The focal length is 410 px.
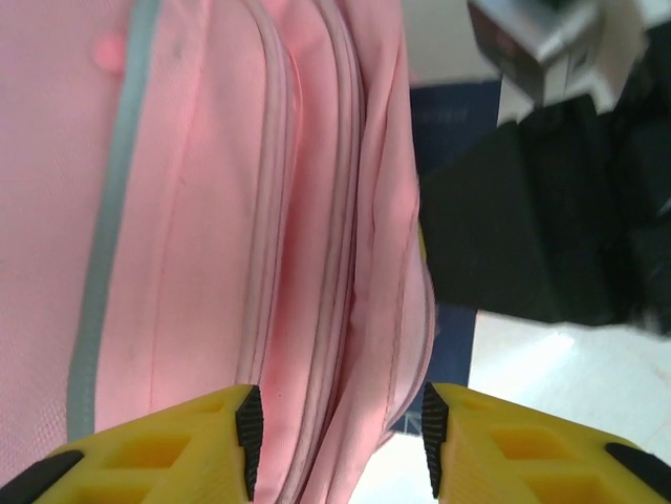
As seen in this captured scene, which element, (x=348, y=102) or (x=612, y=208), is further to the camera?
(x=348, y=102)

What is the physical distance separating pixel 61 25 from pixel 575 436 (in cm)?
25.0

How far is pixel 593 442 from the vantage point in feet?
0.209

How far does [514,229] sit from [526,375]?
18.8 cm

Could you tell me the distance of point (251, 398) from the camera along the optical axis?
0.276ft

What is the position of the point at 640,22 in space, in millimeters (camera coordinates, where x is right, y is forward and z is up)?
(87, 118, 66)

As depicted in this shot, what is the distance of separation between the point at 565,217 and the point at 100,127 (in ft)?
0.639

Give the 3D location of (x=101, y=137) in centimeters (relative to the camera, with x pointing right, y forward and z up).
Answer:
(-10.9, 18.9, 5.3)

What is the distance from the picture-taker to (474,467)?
0.061 meters

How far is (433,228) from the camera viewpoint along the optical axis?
13.3 centimetres

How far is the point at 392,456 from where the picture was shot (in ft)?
0.846

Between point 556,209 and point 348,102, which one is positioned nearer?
point 556,209

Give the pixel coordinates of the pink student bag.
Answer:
[189,209]

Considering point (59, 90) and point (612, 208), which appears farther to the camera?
point (59, 90)

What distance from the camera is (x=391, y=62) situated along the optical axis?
0.143 meters

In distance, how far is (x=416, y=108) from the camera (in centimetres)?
15.8

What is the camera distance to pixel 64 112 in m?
0.190

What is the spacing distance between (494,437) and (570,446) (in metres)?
0.011
